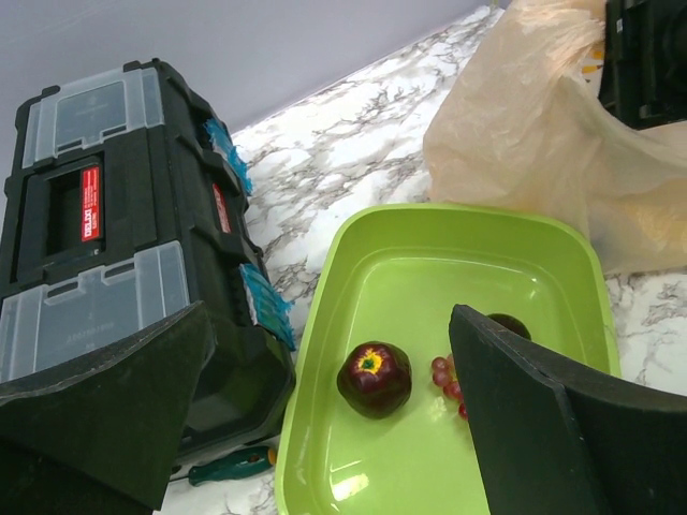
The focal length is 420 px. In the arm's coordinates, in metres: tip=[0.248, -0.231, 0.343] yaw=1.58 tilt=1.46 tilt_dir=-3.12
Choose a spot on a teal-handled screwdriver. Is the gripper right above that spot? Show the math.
Teal-handled screwdriver: pixel (231, 467)
Going straight down, the gripper lands at: (375, 460)
Error right in the image ≈ -0.140 m
Error up in the image ≈ -0.008 m
Image right, in the arm's axes = (cos(yaw), sin(yaw)) = (cos(1.58), sin(1.58)) = (-0.009, 1.000)
Image up, in the arm's axes = (-sin(yaw), cos(yaw)) = (-1.000, -0.009)
Move = error right * image right + error up * image up = -0.140 * (-0.009, 1.000) + (-0.008) * (-1.000, -0.009) = (0.009, -0.140) m
New position = tip + move = (0.248, -0.231) + (0.009, -0.140) = (0.257, -0.371) m
Distance to move = sqrt(0.009^2 + (-0.140)^2) = 0.140 m
Lined up (within 0.02 m)? 0.140 >= 0.02, so no
